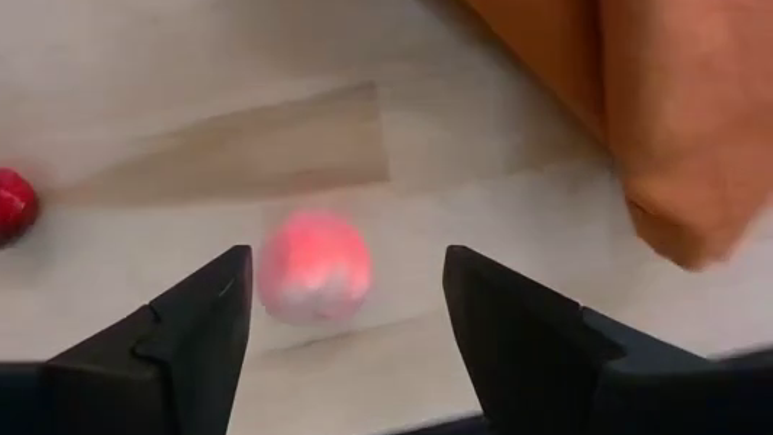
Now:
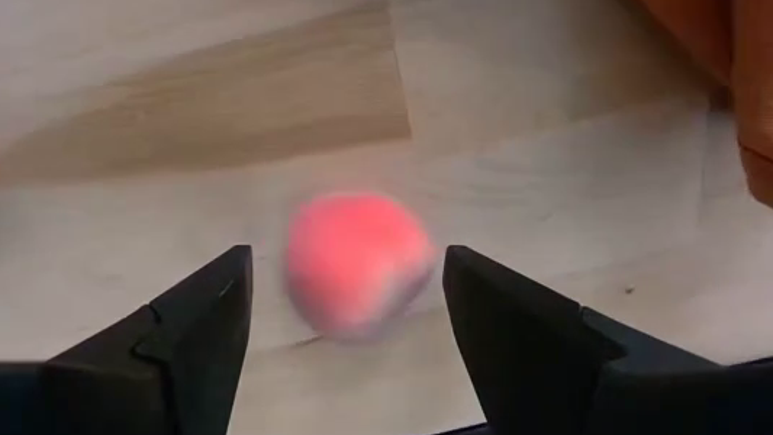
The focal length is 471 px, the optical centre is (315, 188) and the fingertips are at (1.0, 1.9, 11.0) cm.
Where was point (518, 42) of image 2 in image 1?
[469, 116]
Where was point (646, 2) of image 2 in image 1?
[555, 92]
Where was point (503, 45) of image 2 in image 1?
[459, 118]
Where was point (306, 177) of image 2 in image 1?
[307, 209]
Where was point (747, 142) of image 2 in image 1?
[630, 196]
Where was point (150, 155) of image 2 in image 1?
[188, 189]
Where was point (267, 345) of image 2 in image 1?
[264, 345]
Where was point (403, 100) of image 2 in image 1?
[385, 154]
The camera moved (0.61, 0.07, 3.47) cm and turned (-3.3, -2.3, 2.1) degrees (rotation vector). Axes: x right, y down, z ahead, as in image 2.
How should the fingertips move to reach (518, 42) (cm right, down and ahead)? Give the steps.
In image 1: (469, 116)
Lens distortion: small
Without the rotation = (469, 116) rotated by (3.3, 2.3, -2.1) degrees = (489, 81)
Disparity in y = 81 − 42 = 39 px
Pixels from centre = 81 − 188 = -107 px
Depth = (focal length × move down − pixels from centre × move ahead) ÷ disparity = (471 × 0.07 − (-107) × 3.47) ÷ 39 = (32.97 − (-371.29)) ÷ 39 = 404.26 ÷ 39 = 10.4 cm
Right of the camera = (x − centre x) × depth ÷ focal length = (518 − 315) × 10.4 ÷ 471 = 4.5 cm
Down from the camera = (y − centre y) × depth ÷ focal length = (42 − 188) × 10.4 ÷ 471 = -3.2 cm
From the fingertips = (right, down, depth) − fingertips = (4.5, -3.2, 10.4) − (1.0, 1.9, 11.0) = (3.5, -5.1, -0.6) cm
If I closed now, would that point be between the fingertips? no
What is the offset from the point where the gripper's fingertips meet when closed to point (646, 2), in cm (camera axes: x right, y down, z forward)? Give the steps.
In image 1: (555, 92)
Lens distortion: small
Without the rotation = (555, 92) rotated by (3.3, 2.3, -2.1) degrees = (579, 51)
Disparity in x = 579 − 646 = -67 px
Pixels from centre = 579 − 315 = 264 px
Depth = (focal length × move right − pixels from centre × move ahead) ÷ disparity = (471 × 0.61 − 264 × 3.47) ÷ (-67) = (287.31 − 916.08) ÷ (-67) = -628.77 ÷ (-67) = 9.4 cm
Right of the camera = (x − centre x) × depth ÷ focal length = (646 − 315) × 9.4 ÷ 471 = 6.6 cm
Down from the camera = (y − centre y) × depth ÷ focal length = (2 − 188) × 9.4 ÷ 471 = -3.7 cm
From the fingertips = (right, down, depth) − fingertips = (6.6, -3.7, 9.4) − (1.0, 1.9, 11.0) = (5.6, -5.6, -1.6) cm
If I closed now, would that point be between the fingertips? no
